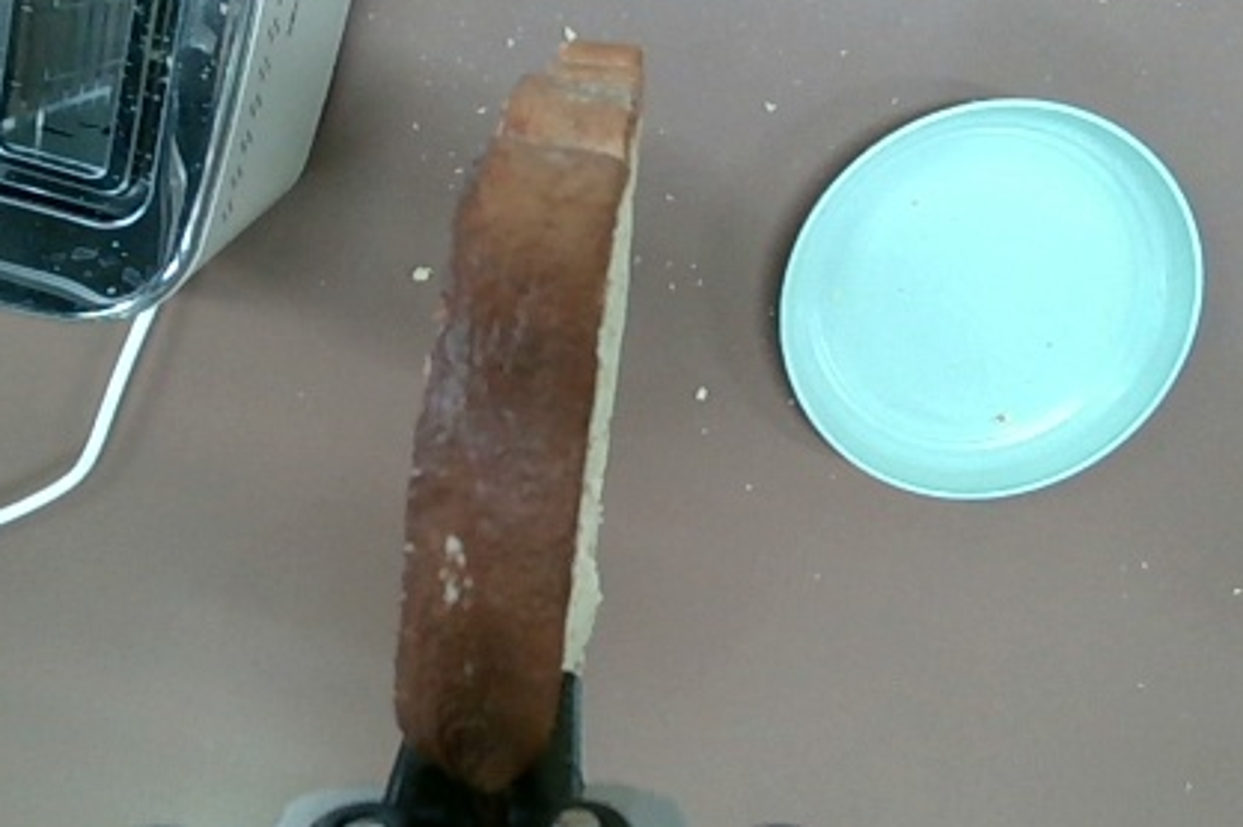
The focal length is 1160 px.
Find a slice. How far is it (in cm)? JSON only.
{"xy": [512, 406], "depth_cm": 12.0}
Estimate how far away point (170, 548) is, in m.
0.611
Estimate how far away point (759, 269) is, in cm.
55.9
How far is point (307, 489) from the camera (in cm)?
59.9
